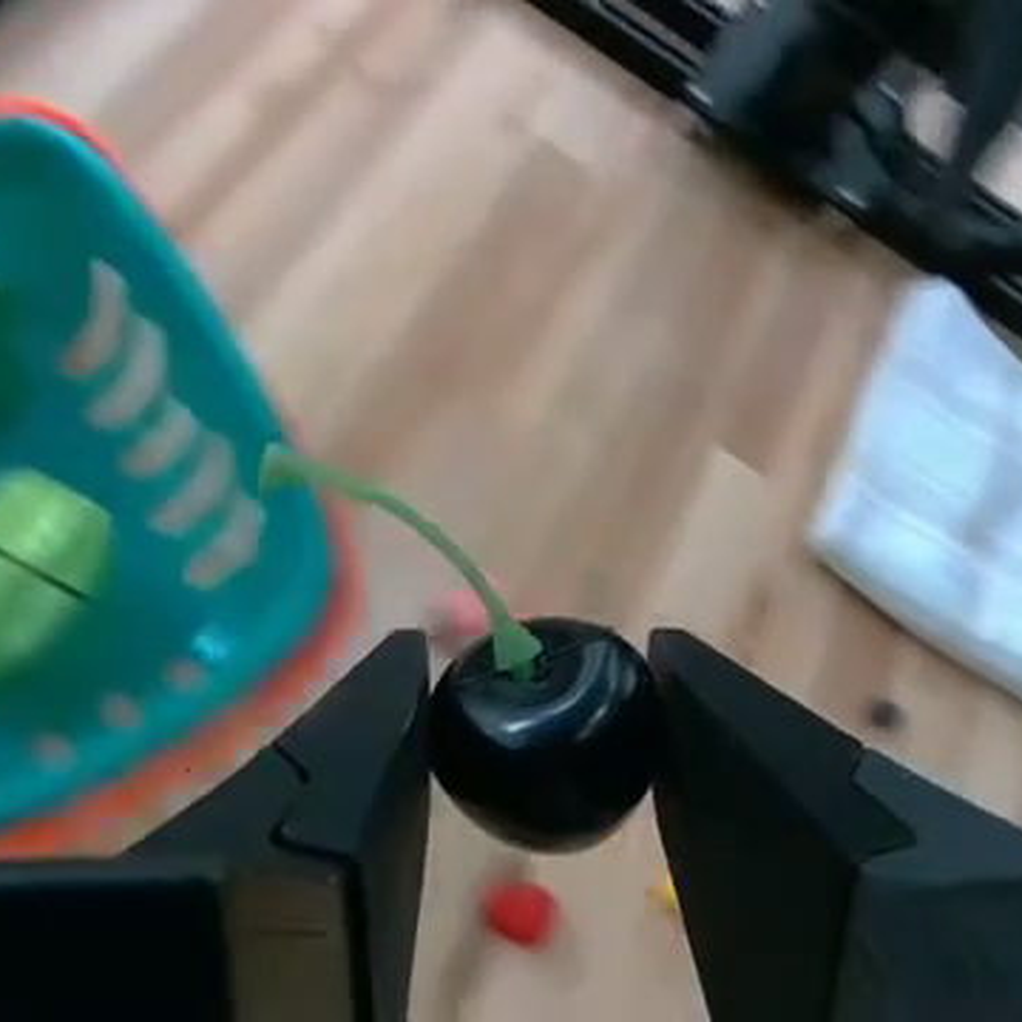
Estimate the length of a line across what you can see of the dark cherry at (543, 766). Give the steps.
Physical span ~ 2.5 cm
Opposite edges: (543, 620), (543, 853)
Apparent span = 853 - 620 = 233 px
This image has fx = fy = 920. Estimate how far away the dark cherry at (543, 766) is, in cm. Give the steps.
Distance = focal length * physical span / apparent span = 920 * 2.5 / 233 = 9.9 cm
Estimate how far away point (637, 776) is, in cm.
9.5
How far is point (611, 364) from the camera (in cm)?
48.3
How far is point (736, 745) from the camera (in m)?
0.076
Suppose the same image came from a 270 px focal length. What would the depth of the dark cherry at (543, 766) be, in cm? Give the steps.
Distance = focal length * physical span / apparent span = 270 * 2.5 / 233 = 2.9 cm
